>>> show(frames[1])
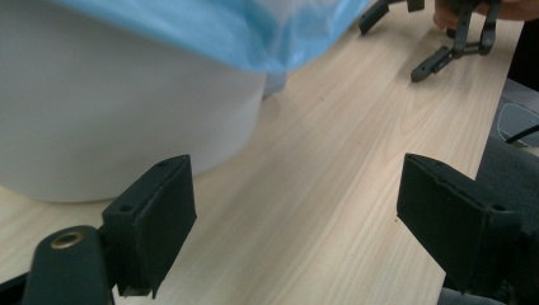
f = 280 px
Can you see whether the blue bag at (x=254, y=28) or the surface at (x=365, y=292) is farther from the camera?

The surface at (x=365, y=292)

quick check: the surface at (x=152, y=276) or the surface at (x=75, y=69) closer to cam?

The surface at (x=152, y=276)

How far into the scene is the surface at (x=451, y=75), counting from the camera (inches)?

12 inches

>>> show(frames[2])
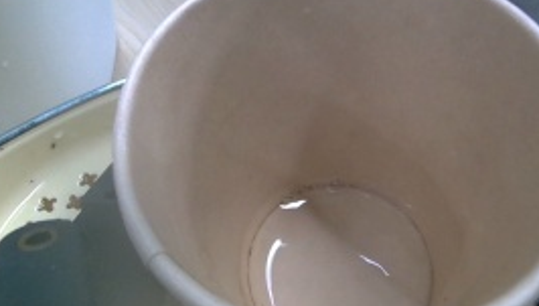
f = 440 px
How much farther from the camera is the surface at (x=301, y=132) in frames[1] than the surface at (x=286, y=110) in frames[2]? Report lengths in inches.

5 inches

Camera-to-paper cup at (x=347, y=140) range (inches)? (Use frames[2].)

6 inches

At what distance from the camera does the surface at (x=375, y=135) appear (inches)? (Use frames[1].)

10 inches

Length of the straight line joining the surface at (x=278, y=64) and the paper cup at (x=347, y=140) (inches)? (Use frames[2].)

2 inches

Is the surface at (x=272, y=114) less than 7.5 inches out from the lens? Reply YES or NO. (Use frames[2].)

YES

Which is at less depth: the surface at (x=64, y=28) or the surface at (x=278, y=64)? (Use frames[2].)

The surface at (x=278, y=64)

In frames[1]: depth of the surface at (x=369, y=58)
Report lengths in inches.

12 inches

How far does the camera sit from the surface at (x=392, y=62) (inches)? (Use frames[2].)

4 inches

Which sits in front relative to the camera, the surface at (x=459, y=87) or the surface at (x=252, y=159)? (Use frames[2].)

The surface at (x=459, y=87)

